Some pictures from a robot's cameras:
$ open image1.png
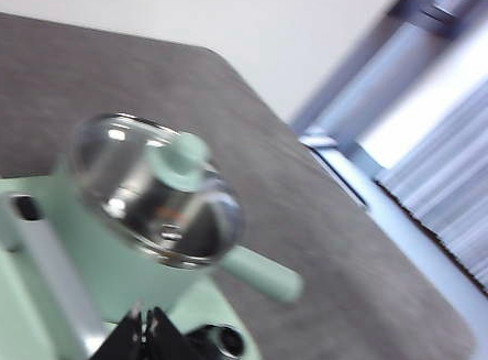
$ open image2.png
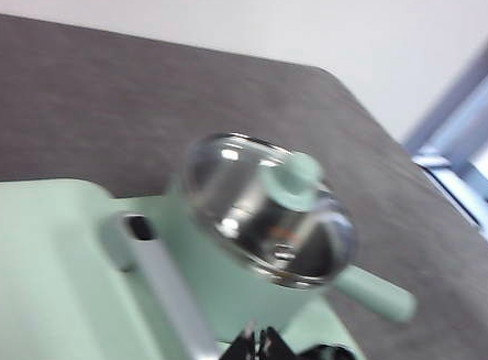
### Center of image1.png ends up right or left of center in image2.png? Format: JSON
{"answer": "right"}

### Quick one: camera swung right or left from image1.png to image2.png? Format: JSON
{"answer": "left"}

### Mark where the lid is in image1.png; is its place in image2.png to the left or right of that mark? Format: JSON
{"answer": "right"}

